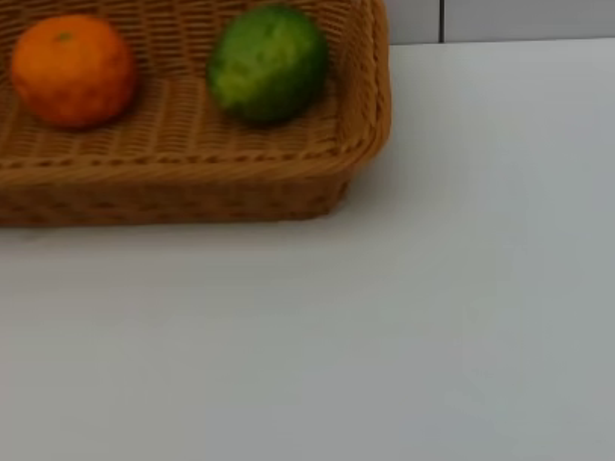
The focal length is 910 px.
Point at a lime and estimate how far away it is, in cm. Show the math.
Location: (269, 56)
Endpoints: (246, 118), (292, 8)
Size in pixels = sqrt((292 - 246)^2 + (118 - 8)^2) = 119 px
Actual size: about 7.7 cm
Distance from the camera = focal length * actual size / size in pixels = 910 * 7.7 / 119 = 58.9 cm
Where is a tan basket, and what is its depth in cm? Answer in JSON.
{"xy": [176, 162], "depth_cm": 49.2}
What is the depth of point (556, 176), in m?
0.58
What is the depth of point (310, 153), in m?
0.50
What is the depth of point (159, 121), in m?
0.60
